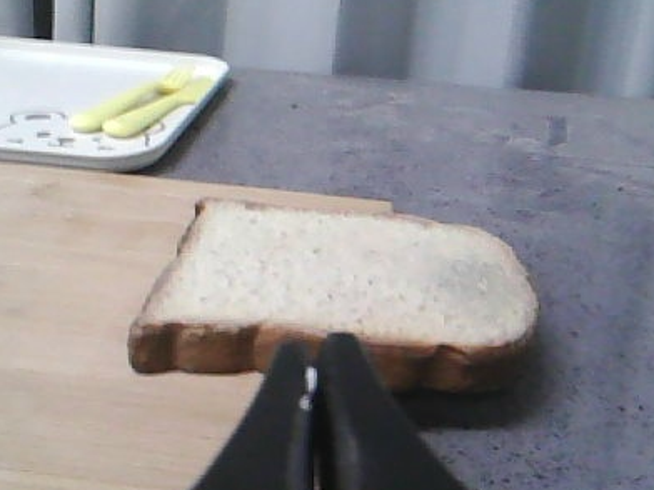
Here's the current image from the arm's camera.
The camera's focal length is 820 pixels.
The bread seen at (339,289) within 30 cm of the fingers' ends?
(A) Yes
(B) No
A
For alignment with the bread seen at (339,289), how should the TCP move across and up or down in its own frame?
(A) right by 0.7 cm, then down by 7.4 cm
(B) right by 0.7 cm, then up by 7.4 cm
A
